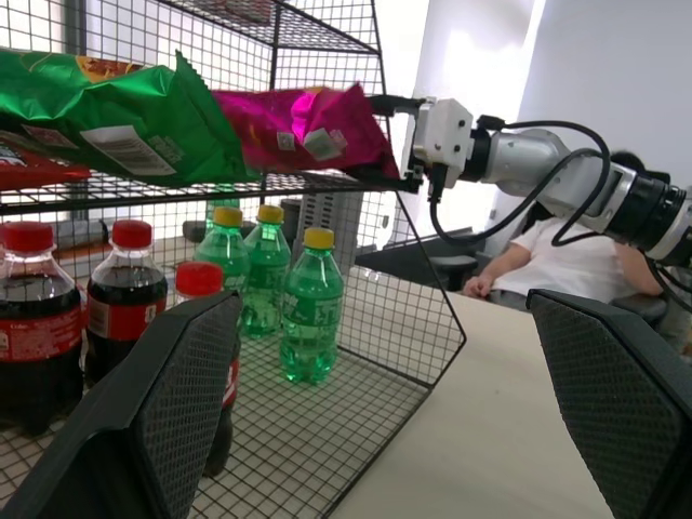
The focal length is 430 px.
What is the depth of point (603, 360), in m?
0.07
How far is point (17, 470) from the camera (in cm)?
28.4
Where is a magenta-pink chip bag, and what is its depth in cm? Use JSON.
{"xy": [310, 129], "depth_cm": 25.9}
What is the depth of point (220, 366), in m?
0.09
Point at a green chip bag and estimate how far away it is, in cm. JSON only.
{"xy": [123, 119], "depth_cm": 17.0}
